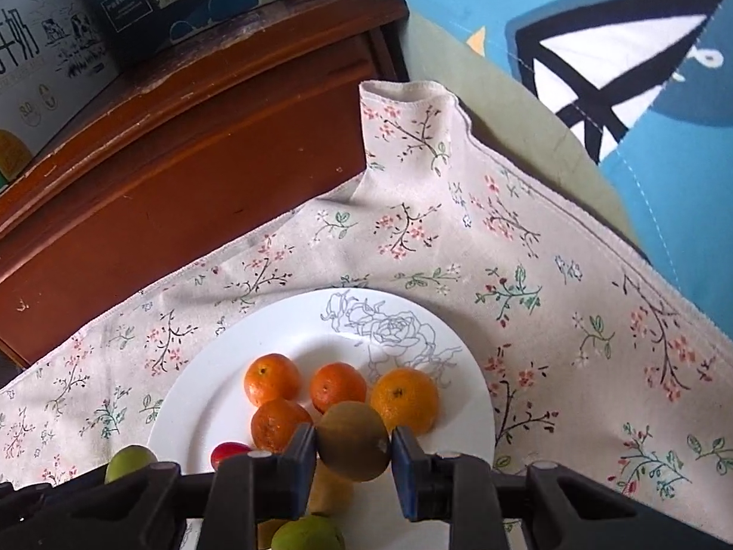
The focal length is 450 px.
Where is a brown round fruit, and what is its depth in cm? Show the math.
Pixel: (352, 434)
Opposite edges: (350, 401), (355, 481)
Span in pixels = √((355 - 350)² + (481 - 401)²) = 80 px
Actual span ≈ 2.6 cm
Distance = focal length × actual span / span in pixels = 450 × 2.6 / 80 = 14.6 cm
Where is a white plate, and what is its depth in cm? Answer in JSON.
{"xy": [375, 331], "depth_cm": 26.3}
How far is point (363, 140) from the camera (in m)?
0.331
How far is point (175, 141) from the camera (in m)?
0.287
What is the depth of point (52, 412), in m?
0.331
